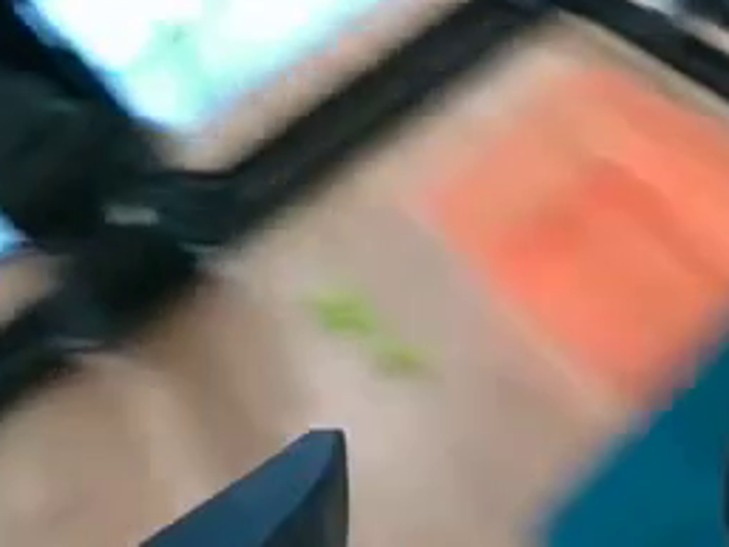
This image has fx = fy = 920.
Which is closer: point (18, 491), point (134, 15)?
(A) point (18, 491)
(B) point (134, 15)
A
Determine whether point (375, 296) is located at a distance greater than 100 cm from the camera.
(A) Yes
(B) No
B
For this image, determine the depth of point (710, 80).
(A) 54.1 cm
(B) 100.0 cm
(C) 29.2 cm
A
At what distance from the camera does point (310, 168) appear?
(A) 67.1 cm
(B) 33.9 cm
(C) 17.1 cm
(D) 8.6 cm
A
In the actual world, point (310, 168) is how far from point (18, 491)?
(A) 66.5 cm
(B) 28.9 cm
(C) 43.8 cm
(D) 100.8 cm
B
